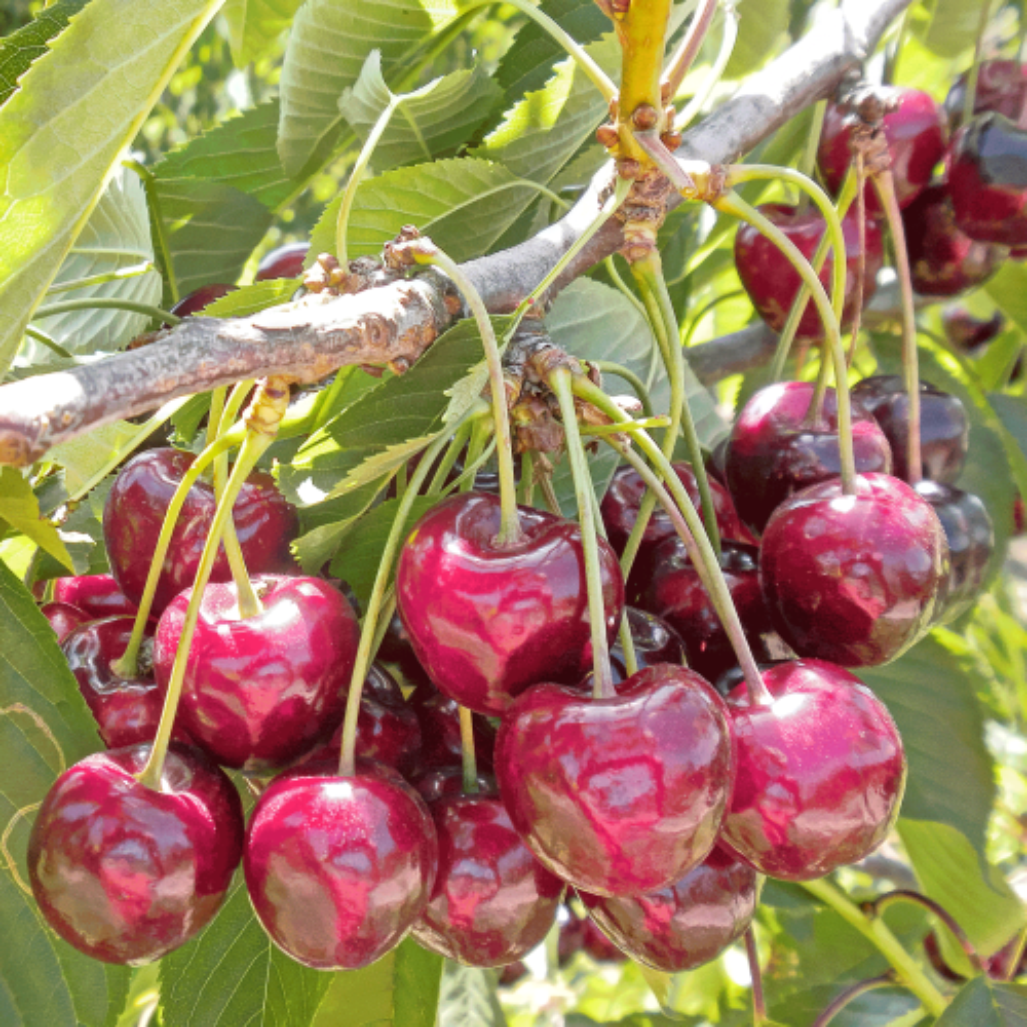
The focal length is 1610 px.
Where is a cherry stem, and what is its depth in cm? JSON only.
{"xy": [196, 598], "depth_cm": 18.5}
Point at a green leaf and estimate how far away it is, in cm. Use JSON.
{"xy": [432, 208], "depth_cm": 24.1}
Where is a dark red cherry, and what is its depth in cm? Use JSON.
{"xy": [617, 779], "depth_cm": 17.2}
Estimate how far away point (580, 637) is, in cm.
18.5
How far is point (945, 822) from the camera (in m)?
0.288
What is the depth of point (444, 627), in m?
0.182
